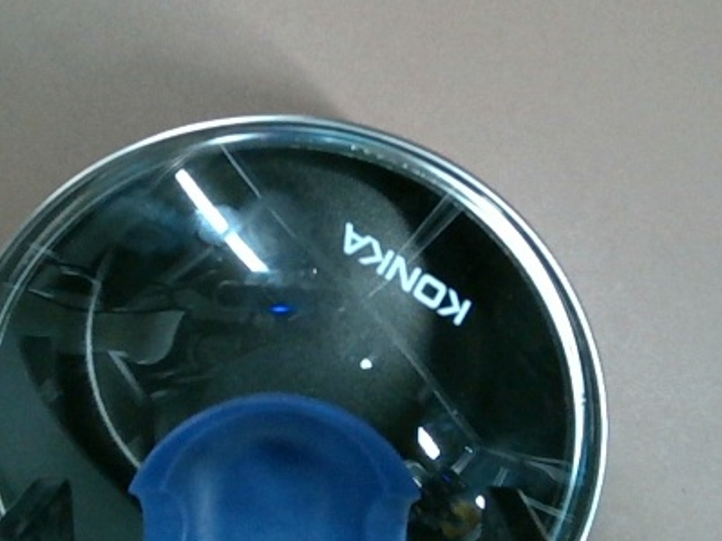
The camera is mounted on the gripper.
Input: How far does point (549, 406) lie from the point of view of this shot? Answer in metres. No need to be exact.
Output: 0.20 m
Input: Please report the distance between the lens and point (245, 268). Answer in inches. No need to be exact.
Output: 9 in
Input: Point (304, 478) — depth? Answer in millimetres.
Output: 140 mm
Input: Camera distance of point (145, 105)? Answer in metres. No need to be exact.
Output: 0.25 m
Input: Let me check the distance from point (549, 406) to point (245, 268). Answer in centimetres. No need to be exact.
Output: 10 cm
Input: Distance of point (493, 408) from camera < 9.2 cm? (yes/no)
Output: no
